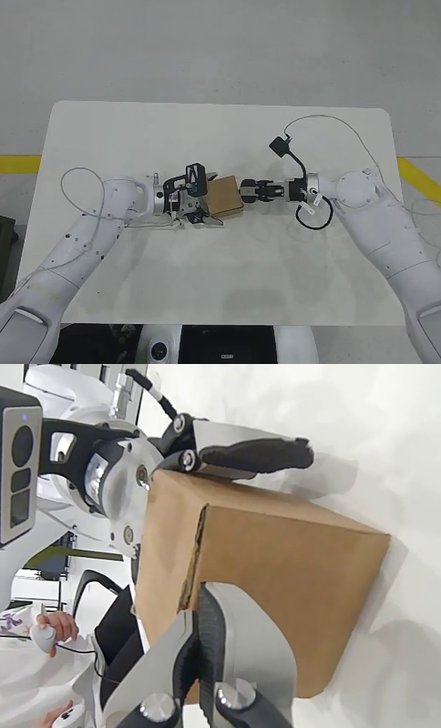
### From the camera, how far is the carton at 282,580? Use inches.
Estimated at 5.1 inches.

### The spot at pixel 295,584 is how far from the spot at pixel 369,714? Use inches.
approx 2.6 inches

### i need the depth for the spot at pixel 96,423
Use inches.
9.9 inches, roughly.

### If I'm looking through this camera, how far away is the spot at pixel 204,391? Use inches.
That's 13.4 inches.

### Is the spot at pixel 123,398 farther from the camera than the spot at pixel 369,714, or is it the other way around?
The spot at pixel 123,398 is further away.

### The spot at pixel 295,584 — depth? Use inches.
I'd estimate 5.3 inches.

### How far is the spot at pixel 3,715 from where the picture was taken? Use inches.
Close to 28.2 inches.

